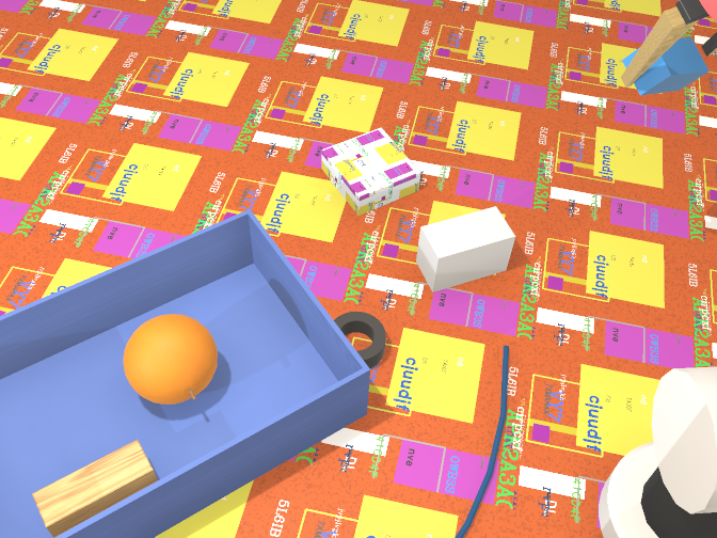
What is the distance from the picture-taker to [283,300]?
2.463 ft

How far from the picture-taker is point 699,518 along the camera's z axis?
21.41 inches

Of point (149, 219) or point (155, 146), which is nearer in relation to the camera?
point (149, 219)

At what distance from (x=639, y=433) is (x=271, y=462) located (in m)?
0.32

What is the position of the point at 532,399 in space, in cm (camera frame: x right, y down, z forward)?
(15.5, 11.6, 70.3)

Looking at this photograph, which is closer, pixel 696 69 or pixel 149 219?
pixel 696 69

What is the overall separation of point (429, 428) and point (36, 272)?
401 mm

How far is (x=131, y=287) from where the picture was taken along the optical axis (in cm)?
71.1

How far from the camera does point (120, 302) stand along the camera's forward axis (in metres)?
0.72

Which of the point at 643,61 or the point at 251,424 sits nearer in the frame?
the point at 643,61

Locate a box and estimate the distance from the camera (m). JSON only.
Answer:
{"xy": [464, 248], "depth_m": 0.738}

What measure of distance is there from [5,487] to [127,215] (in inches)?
11.57

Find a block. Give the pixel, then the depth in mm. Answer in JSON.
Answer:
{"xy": [671, 68], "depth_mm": 588}

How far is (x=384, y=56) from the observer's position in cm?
99.8

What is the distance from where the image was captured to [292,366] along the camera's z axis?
2.345ft

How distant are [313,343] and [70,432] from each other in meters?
0.21

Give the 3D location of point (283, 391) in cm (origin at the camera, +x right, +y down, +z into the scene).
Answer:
(-6.5, 10.7, 69.9)

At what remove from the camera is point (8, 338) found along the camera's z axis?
67.0 centimetres

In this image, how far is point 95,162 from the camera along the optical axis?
86.7cm
